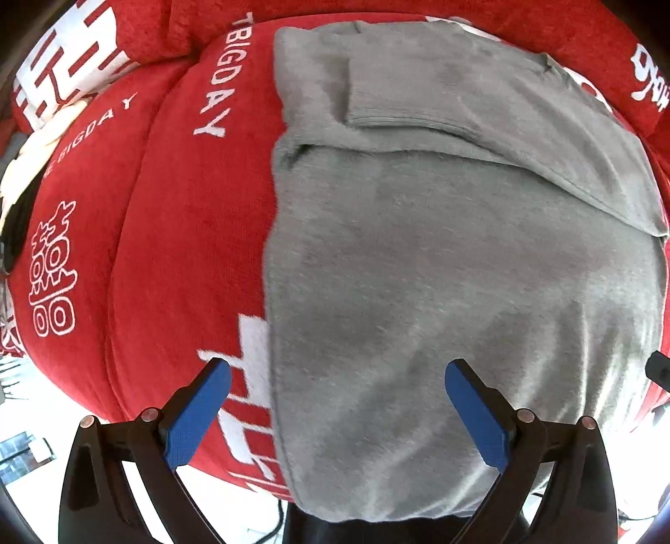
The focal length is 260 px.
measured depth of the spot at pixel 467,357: 0.117 meters
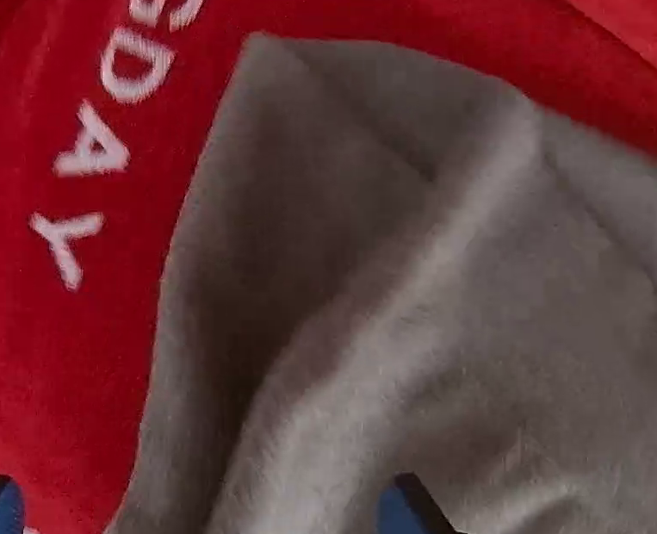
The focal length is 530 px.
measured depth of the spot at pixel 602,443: 0.149 meters
